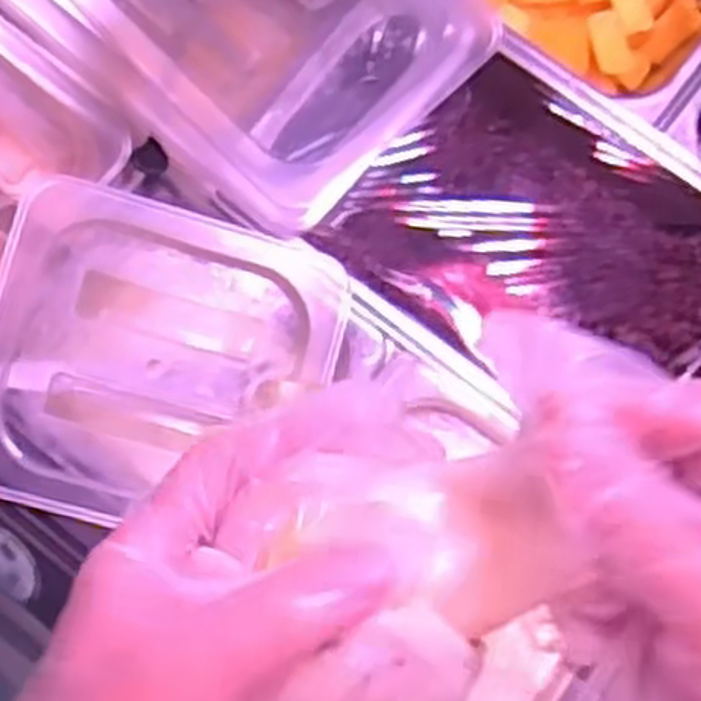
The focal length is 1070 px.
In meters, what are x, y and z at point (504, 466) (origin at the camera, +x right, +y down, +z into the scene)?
(0.041, 0.031, 0.295)

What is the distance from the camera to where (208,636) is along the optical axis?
0.833ft

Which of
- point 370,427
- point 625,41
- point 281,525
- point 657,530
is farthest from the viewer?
point 625,41

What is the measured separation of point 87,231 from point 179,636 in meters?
0.33

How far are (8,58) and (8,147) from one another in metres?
0.07

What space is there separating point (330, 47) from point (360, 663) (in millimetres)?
393

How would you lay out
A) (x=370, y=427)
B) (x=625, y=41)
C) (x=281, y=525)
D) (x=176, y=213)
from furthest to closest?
(x=625, y=41), (x=176, y=213), (x=370, y=427), (x=281, y=525)

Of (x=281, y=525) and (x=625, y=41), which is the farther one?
(x=625, y=41)

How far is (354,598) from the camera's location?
0.866 feet

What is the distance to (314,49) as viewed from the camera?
59.0 cm

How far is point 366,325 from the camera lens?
0.56 meters

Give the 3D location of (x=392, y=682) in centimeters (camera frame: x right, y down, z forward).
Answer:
(1.1, 8.8, 29.1)

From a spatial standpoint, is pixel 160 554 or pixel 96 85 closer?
pixel 160 554

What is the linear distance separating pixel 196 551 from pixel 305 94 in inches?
13.58

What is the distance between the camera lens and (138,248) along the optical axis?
1.806 feet

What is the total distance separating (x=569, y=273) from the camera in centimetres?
62.9

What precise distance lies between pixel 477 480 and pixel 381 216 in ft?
1.13

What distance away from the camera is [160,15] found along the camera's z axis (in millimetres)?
581

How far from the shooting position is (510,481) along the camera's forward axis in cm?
29.4

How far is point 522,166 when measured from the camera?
640 millimetres

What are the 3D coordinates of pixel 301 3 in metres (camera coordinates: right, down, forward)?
(-0.027, -0.186, 0.572)

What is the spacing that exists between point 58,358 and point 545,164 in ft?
0.99

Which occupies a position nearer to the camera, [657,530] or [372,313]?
[657,530]
